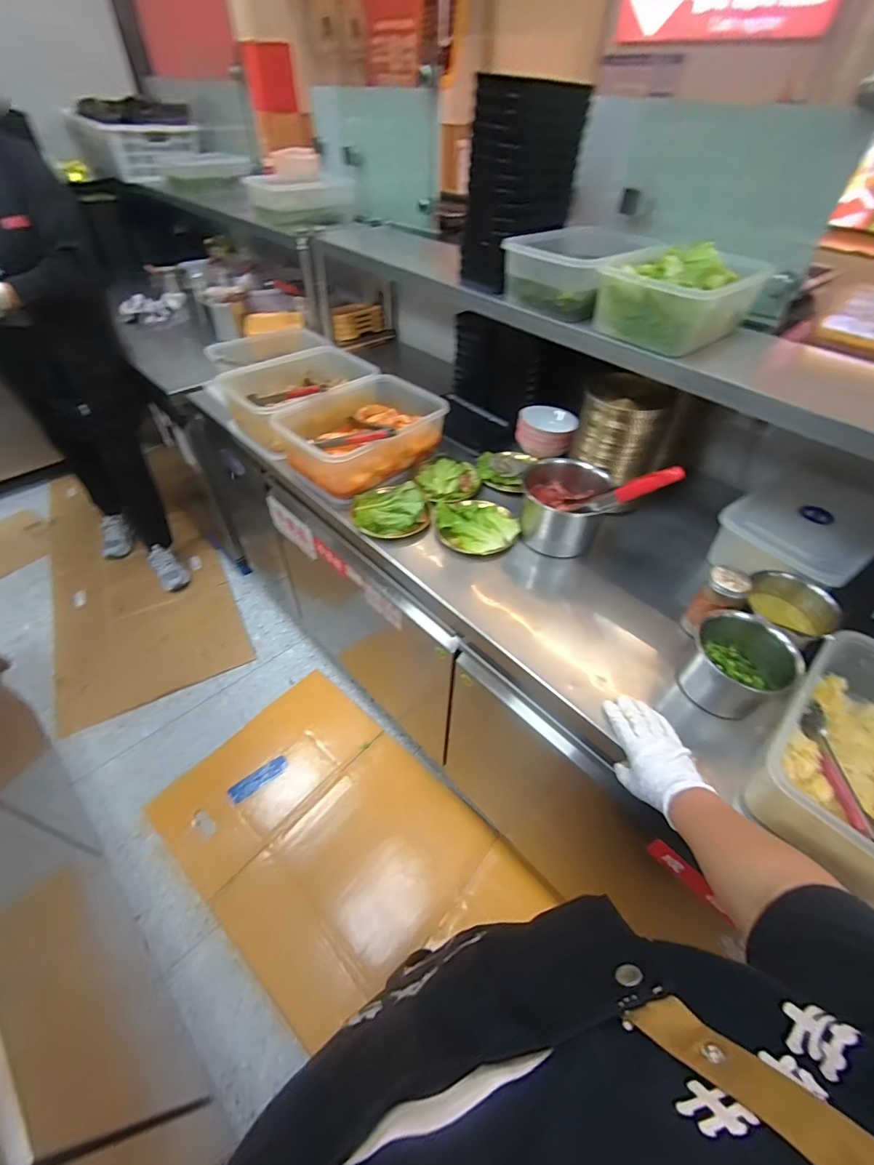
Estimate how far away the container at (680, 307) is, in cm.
87.7
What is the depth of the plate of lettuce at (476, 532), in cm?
94.3
